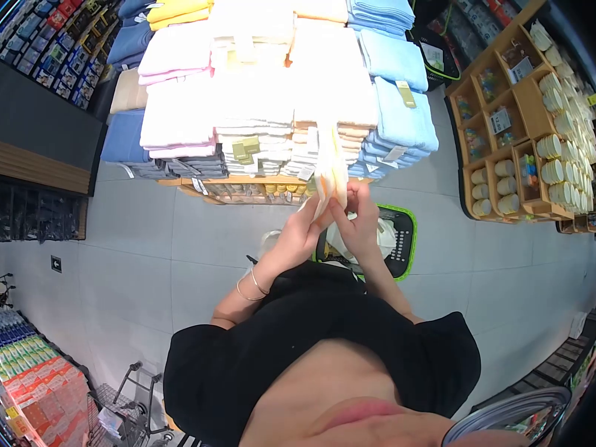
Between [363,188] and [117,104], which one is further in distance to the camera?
[117,104]

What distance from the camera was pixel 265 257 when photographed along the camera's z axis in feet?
1.194

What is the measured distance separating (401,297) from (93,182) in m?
2.417

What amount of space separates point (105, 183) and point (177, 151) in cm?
164.4

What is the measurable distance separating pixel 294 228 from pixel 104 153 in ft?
2.185

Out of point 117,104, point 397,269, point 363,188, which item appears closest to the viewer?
point 363,188

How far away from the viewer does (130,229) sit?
61.70 inches

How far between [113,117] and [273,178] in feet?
2.088

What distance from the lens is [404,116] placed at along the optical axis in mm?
472

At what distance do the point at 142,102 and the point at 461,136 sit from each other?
2204mm

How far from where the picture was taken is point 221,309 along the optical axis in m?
0.397

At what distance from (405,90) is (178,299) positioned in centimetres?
178.2

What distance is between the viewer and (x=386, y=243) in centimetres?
123.4

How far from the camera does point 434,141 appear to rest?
1.625 ft

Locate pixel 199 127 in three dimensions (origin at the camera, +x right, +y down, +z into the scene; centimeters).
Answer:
(-22.5, -22.6, 46.6)

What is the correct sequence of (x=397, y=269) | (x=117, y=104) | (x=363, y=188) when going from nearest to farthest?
(x=363, y=188)
(x=117, y=104)
(x=397, y=269)

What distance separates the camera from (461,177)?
1544 mm

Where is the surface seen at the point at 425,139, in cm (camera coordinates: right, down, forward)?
(32.5, -21.0, 48.6)

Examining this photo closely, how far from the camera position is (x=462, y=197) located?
1.546 metres

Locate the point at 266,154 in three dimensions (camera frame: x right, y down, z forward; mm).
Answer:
(-84, -191, 606)

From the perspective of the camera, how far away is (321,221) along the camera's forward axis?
0.371 m
